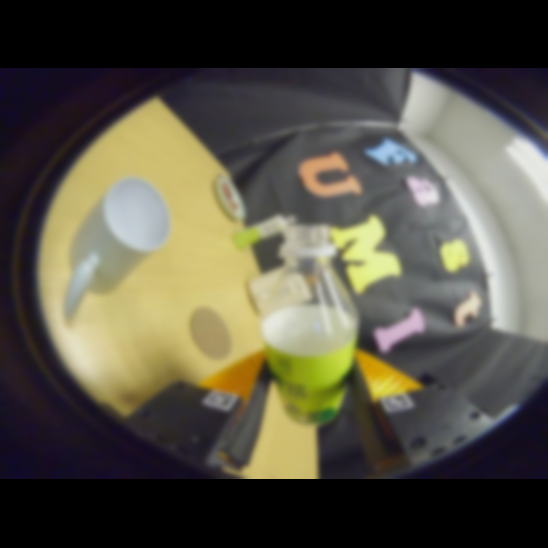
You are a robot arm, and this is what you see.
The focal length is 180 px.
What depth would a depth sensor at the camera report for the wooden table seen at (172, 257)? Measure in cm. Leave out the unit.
29.9
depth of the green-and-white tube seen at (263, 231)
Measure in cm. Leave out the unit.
55.0
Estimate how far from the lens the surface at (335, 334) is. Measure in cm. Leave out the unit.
8.9
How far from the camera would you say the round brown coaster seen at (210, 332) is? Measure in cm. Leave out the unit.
31.8
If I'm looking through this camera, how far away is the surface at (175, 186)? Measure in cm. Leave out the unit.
34.9
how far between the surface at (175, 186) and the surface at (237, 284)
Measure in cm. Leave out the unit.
36.8
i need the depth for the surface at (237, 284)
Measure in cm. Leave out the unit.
54.8
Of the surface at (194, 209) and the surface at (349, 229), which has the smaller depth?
surface at (194, 209)
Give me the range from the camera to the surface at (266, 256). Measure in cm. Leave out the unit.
79.7
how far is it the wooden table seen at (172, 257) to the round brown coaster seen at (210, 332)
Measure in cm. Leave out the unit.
17.3
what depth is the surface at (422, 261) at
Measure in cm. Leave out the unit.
70.2
